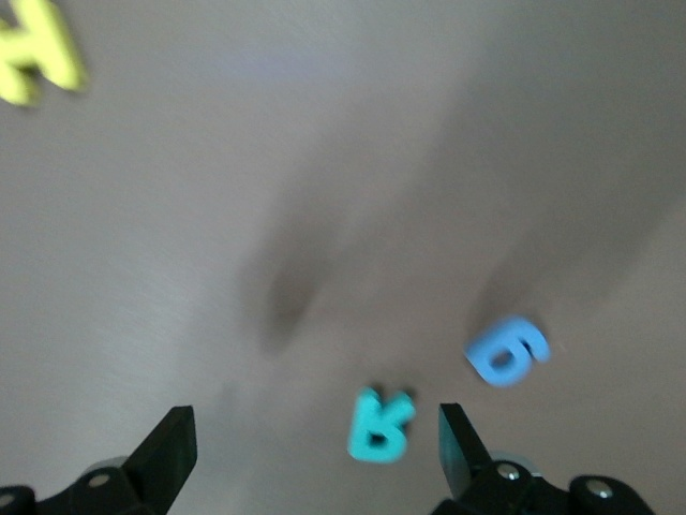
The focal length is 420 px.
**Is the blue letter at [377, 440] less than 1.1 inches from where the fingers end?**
no

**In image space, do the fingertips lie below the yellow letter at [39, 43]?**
yes

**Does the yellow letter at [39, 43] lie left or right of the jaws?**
left

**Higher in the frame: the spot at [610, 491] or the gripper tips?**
the gripper tips

